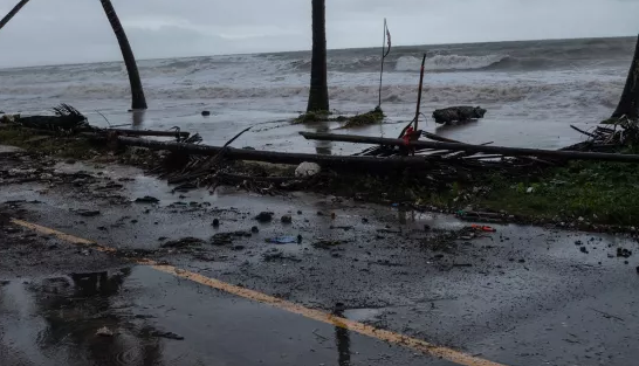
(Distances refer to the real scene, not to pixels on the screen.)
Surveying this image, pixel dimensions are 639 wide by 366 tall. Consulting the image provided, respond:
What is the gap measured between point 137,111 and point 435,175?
56.5ft

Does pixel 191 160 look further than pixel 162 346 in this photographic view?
Yes

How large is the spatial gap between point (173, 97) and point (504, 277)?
1132 inches

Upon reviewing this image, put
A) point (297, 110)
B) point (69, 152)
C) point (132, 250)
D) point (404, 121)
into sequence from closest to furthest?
point (132, 250) → point (69, 152) → point (404, 121) → point (297, 110)

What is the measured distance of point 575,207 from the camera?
692cm

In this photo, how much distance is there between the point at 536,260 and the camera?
5.64 metres

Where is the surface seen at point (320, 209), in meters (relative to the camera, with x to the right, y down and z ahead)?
(0.00, 0.26, 7.50)

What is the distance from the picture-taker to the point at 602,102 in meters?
21.8

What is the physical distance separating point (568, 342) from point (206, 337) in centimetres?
191

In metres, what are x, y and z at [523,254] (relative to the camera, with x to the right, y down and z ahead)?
(1.52, 0.53, 5.80)

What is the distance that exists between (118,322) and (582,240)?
3760 millimetres

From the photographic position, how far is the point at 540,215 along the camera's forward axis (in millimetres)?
6877

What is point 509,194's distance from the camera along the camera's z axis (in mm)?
7587

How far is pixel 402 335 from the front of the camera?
4.14m

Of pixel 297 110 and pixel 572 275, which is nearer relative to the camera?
pixel 572 275

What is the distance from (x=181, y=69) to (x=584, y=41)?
3450 cm

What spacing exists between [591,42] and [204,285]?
58514 mm

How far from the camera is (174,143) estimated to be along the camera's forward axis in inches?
399

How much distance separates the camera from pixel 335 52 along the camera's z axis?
250 feet

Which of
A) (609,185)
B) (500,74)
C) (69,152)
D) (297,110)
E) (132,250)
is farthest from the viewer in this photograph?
(500,74)

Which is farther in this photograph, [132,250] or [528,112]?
[528,112]

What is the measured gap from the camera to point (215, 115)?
20861mm

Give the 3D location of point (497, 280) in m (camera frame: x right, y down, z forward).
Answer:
(1.18, 0.65, 5.17)
